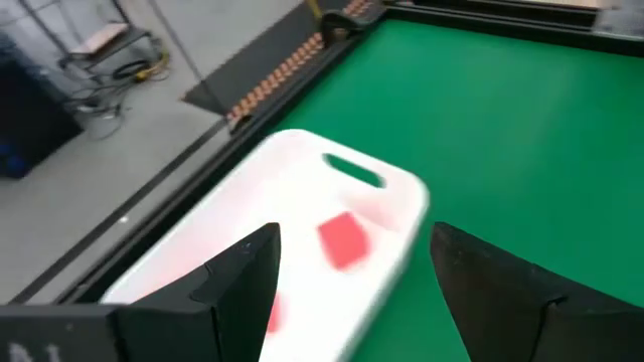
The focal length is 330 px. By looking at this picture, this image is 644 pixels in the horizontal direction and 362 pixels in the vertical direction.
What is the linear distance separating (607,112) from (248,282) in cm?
40.8

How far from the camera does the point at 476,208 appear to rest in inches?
11.29

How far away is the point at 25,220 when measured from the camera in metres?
1.617

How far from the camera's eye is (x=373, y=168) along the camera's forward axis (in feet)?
0.793

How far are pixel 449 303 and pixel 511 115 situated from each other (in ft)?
1.055

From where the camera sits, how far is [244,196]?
0.262 m

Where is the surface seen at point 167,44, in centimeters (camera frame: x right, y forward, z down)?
(-123.7, 254.6, -110.0)

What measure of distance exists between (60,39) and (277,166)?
2.846 metres

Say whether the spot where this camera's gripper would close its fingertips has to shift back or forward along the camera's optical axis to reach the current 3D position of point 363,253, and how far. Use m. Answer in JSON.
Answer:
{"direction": "forward", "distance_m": 0.154}

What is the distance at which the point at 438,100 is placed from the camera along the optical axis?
38.2cm

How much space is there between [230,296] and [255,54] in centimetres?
231.9

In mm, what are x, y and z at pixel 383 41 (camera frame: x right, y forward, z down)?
(87, 477, -210)

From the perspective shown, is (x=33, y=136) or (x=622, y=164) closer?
(x=622, y=164)

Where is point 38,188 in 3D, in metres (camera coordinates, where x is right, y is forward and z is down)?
(-1.557, 1.755, 0.023)

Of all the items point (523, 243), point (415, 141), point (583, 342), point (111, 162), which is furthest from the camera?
point (111, 162)

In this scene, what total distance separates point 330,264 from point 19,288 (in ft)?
5.712

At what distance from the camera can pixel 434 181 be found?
312 mm

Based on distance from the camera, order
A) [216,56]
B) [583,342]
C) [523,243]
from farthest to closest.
[216,56] → [523,243] → [583,342]

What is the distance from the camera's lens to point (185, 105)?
1.995 meters

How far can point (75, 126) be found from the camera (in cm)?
202.8

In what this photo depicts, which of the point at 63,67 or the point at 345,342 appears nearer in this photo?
the point at 345,342

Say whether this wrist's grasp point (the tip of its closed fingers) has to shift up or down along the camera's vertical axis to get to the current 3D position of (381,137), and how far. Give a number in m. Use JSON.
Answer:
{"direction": "up", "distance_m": 0.071}

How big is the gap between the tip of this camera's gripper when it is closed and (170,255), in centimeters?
16.7

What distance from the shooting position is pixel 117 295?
0.204 meters

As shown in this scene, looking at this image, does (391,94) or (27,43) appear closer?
(391,94)

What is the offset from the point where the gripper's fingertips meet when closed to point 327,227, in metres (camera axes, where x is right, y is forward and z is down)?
(-0.008, 0.157, 0.016)

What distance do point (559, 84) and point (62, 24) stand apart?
2961mm
